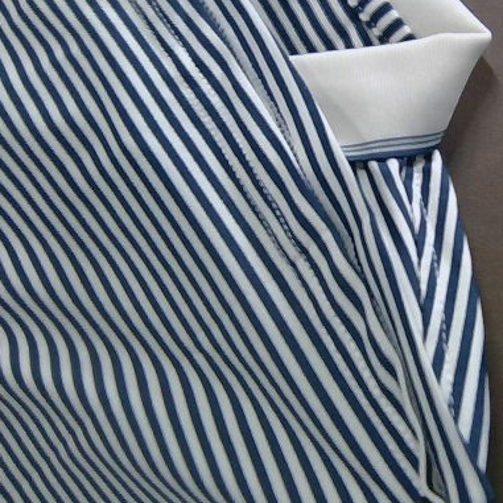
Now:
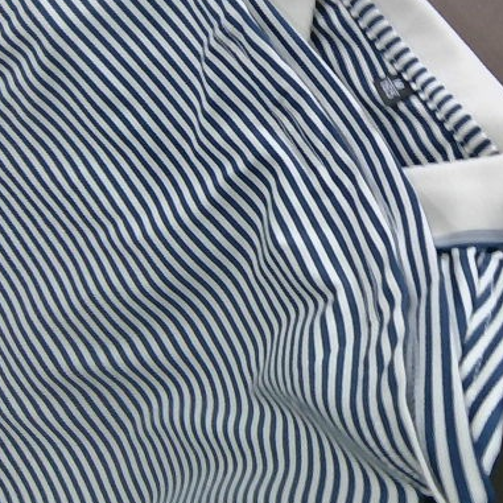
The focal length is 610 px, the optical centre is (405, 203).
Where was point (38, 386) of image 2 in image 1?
out of view
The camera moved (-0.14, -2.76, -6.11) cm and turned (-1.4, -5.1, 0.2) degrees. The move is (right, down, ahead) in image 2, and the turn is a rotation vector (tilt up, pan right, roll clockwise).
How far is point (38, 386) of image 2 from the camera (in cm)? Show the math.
Same point in image 1: out of view, so can't triangulate
Estimated depth ≈ 33.0 cm
